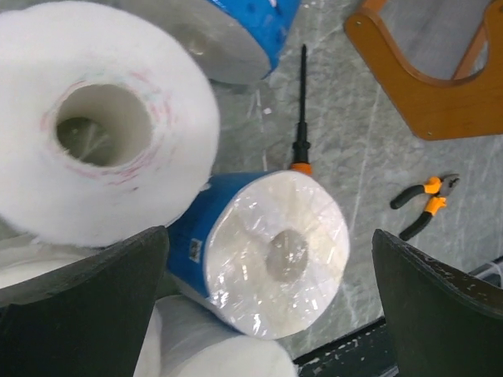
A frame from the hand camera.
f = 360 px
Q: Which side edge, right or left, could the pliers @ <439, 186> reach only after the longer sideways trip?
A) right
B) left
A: B
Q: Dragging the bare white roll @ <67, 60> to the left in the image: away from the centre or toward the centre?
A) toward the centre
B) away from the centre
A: B
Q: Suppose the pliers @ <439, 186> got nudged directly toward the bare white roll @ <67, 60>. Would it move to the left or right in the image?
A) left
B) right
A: A
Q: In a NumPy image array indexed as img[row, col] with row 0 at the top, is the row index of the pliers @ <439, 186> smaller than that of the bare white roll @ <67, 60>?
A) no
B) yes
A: A
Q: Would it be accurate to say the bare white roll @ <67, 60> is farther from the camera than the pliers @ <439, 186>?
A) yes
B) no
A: B
